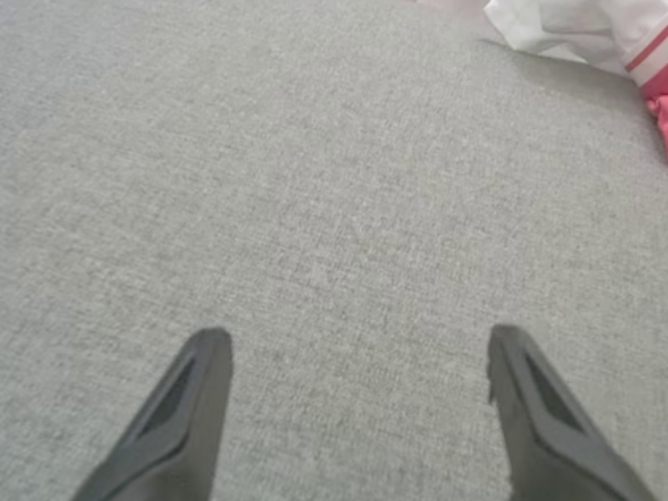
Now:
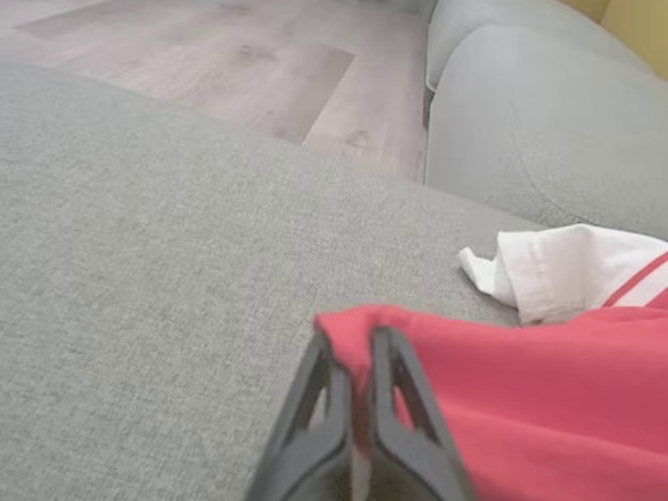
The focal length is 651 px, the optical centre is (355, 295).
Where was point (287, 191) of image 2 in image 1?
[408, 31]
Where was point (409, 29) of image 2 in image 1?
out of view
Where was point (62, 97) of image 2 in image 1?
out of view
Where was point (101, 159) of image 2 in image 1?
out of view
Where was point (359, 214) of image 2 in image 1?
[481, 54]
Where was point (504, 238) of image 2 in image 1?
moved
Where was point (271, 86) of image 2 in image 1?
out of view
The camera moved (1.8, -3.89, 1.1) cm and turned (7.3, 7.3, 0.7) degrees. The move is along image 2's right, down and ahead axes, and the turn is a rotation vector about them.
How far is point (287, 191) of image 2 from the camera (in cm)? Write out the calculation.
Same point in image 1: (408, 31)
Lens distortion: small
Without the rotation = (408, 31) rotated by (-7.3, -7.3, -0.7) degrees = (322, 124)
Shift in y = 124 - 191 = -67 px
Pixels from centre = 124 - 295 = -171 px
Depth = (focal length * move down - pixels from centre * move ahead) / shift = (651 * (-3.89) - (-171) * 1.1) / (-67) = (-2532.39 - (-188.1)) / (-67) = -2344.29 / (-67) = 35.0 cm
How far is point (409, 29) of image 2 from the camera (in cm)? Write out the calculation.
Same point in image 1: out of view, so can't triangulate
Depth by eye ≈ 300.1 cm
